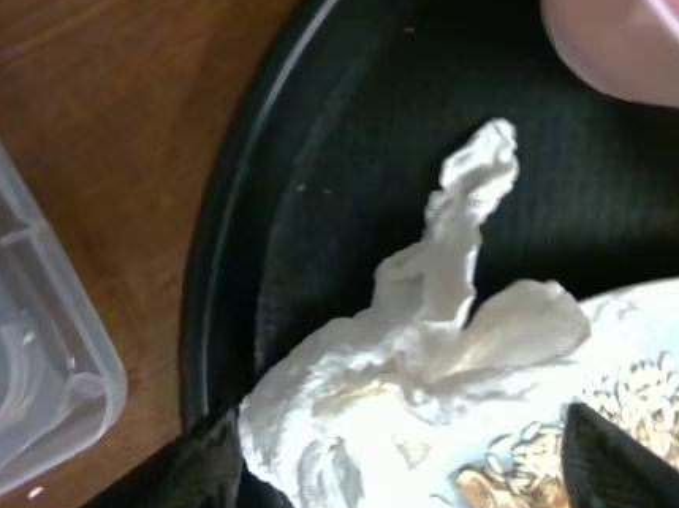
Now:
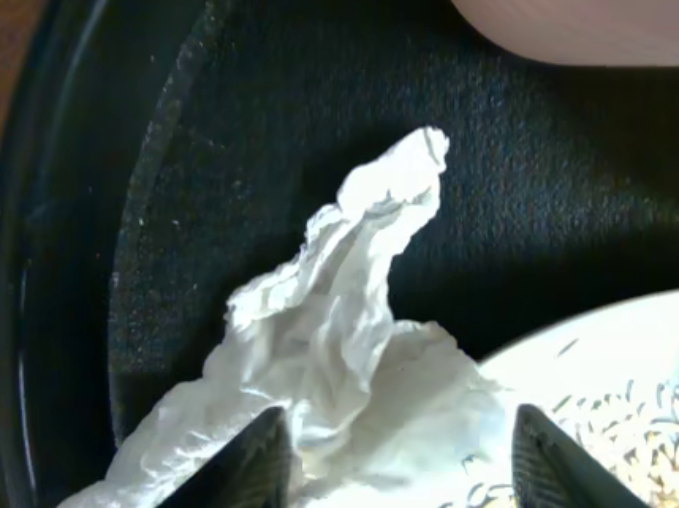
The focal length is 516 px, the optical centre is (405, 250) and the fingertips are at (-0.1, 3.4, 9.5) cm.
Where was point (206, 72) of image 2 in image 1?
[365, 82]
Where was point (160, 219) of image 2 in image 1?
[315, 188]
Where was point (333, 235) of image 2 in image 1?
[443, 212]
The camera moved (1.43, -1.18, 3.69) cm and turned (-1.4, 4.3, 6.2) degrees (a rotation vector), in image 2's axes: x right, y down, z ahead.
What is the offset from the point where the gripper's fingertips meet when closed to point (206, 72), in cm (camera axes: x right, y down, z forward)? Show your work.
Same point in image 1: (365, 82)
Lens distortion: small
Corrected for the turn = (365, 82) rotated by (1.4, -4.3, -6.2) degrees = (306, 74)
Shift in x = 306 - 206 = 100 px
Pixels from centre = 306 - 405 = -99 px
Depth = (focal length * move right - pixels from centre * move ahead) / shift = (516 * 1.43 - (-99) * 3.69) / 100 = (737.88 - (-365.31)) / 100 = 1103.19 / 100 = 11.0 cm
Right of the camera = (x - centre x) * depth / focal length = (206 - 405) * 11.0 / 516 = -4.2 cm
Down from the camera = (y - centre y) * depth / focal length = (72 - 250) * 11.0 / 516 = -3.8 cm
Offset = (right, down, depth) - fingertips = (-4.2, -3.8, 11.0) - (-0.1, 3.4, 9.5) = (-4.1, -7.2, 1.5) cm
Between the fingers? no
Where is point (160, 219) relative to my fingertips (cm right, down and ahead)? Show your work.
Same point in image 1: (315, 188)
Lens distortion: small
Corrected for the turn = (315, 188) rotated by (1.4, -4.3, -6.2) degrees = (267, 186)
Shift in x = 267 - 160 = 107 px
Pixels from centre = 267 - 405 = -138 px
Depth = (focal length * move right - pixels from centre * move ahead) / shift = (516 * 1.43 - (-138) * 3.69) / 107 = (737.88 - (-509.22)) / 107 = 1247.1 / 107 = 11.7 cm
Right of the camera = (x - centre x) * depth / focal length = (160 - 405) * 11.7 / 516 = -5.6 cm
Down from the camera = (y - centre y) * depth / focal length = (219 - 250) * 11.7 / 516 = -0.7 cm
Offset = (right, down, depth) - fingertips = (-5.6, -0.7, 11.7) - (-0.1, 3.4, 9.5) = (-5.5, -4.1, 2.2) cm
Between the fingers? no
